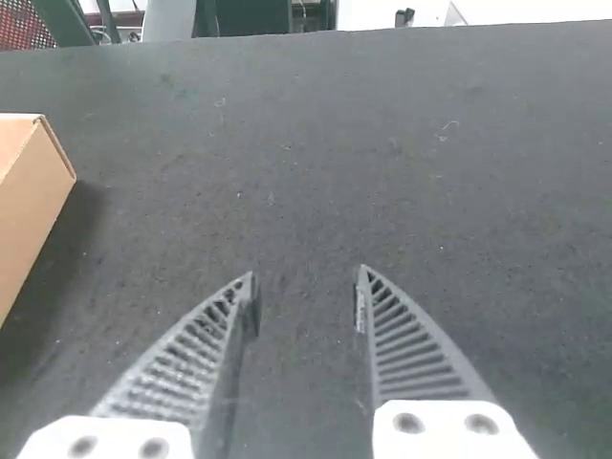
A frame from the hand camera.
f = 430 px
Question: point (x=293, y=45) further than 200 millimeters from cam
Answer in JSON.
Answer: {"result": true}

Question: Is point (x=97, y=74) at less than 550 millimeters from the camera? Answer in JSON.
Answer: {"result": true}

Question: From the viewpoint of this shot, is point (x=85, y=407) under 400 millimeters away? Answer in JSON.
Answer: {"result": true}

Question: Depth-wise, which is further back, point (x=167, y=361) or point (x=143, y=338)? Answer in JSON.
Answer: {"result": "point (x=143, y=338)"}

